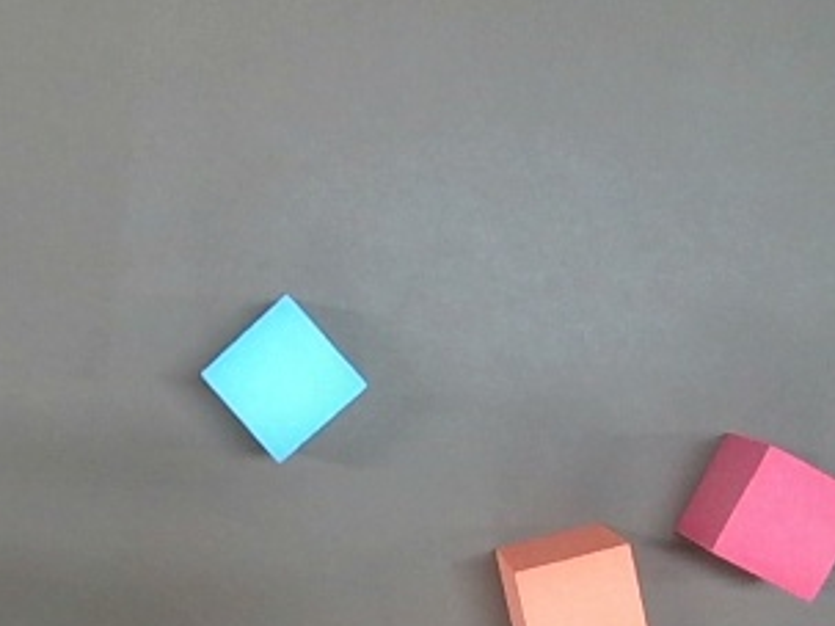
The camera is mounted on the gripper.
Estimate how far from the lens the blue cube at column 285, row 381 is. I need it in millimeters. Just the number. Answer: 528
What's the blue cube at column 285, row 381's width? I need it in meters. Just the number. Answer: 0.061
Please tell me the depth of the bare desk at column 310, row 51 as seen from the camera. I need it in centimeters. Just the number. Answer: 56.4
